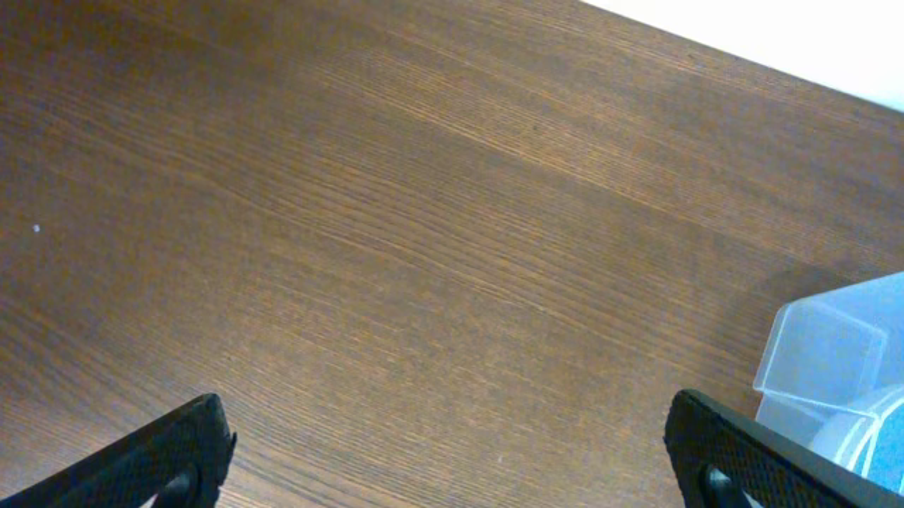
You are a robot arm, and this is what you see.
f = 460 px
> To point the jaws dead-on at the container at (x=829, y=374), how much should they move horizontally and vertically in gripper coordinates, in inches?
right 10.0 inches / down 5.3 inches
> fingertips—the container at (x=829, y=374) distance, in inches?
13.1 inches
